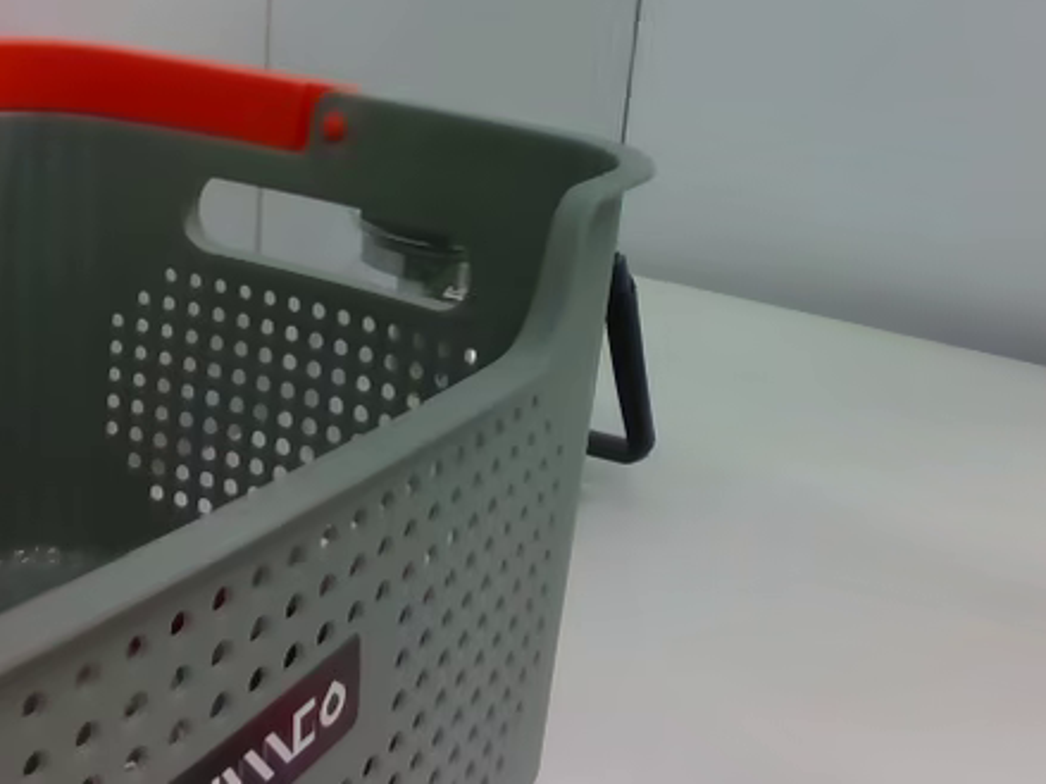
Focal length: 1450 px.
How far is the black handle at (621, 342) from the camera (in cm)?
65.1
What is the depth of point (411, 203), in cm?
46.0
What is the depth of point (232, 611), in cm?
25.6
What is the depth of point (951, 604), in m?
0.578
